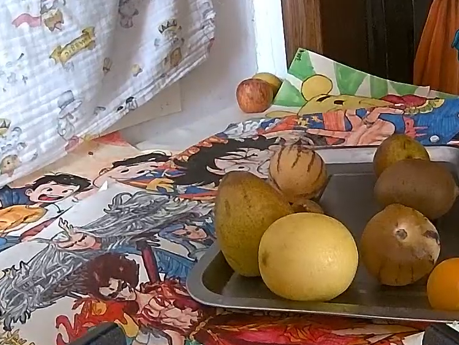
Which direction, right or left in the image, do you nudge the small yellow fruit @ <307, 254> to move it nearer the small brown fruit @ <399, 240>?
Answer:
right
If a cover slid in from the right edge of the image, would the orange @ <458, 281> be hidden after or before the small yellow fruit @ <307, 254>?
Answer:
before
Starting from the centre of the picture, which direction leads away from the small brown fruit @ <399, 240>, left or right?
Answer:
left
